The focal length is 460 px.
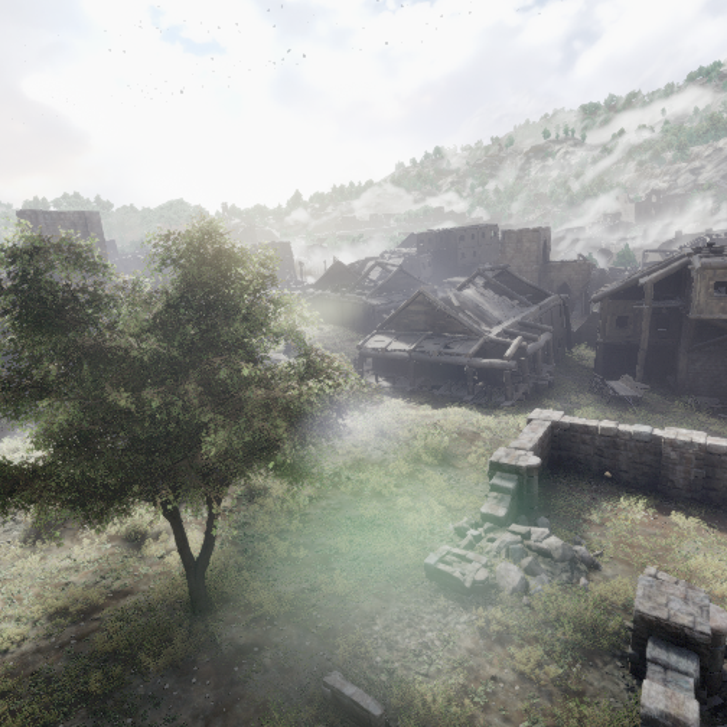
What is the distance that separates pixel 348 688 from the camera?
30.6 feet

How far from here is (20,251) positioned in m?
7.63

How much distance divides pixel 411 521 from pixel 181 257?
38.0 ft

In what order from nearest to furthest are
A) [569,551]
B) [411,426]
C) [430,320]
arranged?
[569,551] < [411,426] < [430,320]

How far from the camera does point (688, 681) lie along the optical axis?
9249mm

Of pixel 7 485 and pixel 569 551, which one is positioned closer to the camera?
pixel 7 485

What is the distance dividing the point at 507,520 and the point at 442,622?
519cm

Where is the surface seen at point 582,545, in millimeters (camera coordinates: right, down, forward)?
(6864, 5768, 15130)

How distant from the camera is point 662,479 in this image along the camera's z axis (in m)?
18.7

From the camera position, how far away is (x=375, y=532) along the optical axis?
15.0 m

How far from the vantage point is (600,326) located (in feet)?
115

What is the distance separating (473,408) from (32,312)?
74.6ft

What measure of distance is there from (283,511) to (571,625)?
944 centimetres

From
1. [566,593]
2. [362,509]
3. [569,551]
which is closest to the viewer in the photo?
[566,593]

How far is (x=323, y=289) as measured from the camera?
55837mm

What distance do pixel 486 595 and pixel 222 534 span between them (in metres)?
8.46

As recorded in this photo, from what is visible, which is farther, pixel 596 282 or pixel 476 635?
pixel 596 282

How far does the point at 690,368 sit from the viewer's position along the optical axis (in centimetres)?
3088

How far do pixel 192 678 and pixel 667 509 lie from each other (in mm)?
16917

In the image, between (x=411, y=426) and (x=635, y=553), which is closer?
(x=635, y=553)

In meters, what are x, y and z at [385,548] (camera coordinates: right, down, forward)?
(0.66, 5.85, 14.71)

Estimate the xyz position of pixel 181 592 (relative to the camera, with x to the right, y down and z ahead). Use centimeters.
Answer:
(-502, 625, 1240)

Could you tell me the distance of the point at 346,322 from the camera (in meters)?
49.9
